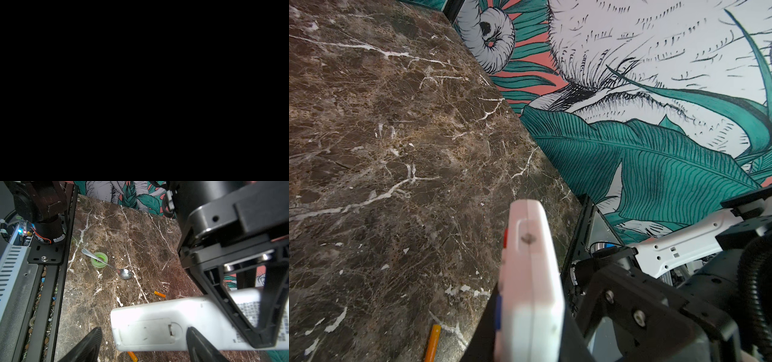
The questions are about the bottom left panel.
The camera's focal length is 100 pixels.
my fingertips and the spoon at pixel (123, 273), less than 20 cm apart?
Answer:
No
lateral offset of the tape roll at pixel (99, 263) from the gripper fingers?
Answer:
Just about 134 mm left.
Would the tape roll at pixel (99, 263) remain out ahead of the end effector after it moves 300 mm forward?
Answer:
No
